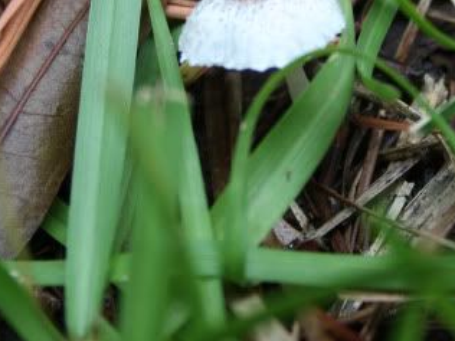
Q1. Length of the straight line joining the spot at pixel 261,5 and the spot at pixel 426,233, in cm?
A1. 3.6

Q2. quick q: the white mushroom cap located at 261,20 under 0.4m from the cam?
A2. Yep

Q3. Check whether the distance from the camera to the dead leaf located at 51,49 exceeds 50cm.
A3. Nope

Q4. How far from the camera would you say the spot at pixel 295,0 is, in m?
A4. 0.174

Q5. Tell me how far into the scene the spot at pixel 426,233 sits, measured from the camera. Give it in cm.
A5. 17.4

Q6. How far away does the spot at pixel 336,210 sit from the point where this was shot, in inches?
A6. 7.2

